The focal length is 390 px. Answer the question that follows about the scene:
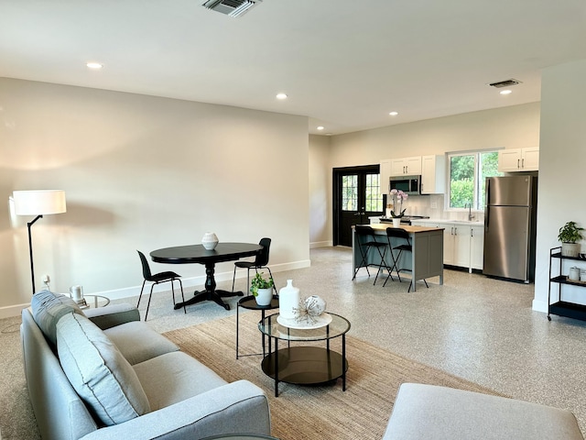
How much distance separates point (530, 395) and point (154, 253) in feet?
12.7

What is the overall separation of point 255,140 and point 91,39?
132 inches

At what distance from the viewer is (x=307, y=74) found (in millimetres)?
4520

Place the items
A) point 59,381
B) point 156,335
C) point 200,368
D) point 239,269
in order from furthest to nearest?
point 239,269, point 156,335, point 200,368, point 59,381

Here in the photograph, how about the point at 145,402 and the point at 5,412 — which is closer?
the point at 145,402

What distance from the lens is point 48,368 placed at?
172 centimetres

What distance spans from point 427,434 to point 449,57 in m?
3.64

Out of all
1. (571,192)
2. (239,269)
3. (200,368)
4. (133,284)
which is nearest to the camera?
(200,368)

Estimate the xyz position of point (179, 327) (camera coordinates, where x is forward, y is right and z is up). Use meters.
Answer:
(4.12, -1.20, -1.14)

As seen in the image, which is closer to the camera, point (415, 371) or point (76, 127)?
point (415, 371)

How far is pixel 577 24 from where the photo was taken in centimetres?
320

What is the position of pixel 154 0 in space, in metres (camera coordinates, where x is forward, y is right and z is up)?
(2.74, -0.98, 1.55)

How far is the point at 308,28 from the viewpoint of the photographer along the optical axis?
3.24 m

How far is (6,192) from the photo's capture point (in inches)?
179

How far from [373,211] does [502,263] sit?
3429 mm

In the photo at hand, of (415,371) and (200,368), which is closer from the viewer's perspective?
(200,368)

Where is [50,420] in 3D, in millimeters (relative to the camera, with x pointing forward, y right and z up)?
(1758, -1097, -906)

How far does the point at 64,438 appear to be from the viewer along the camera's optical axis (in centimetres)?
153

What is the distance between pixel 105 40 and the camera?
3453 millimetres

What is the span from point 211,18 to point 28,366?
2.75 m

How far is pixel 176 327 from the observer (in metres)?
4.12

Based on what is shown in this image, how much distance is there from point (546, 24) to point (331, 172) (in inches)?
262

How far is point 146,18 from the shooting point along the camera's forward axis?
9.93ft
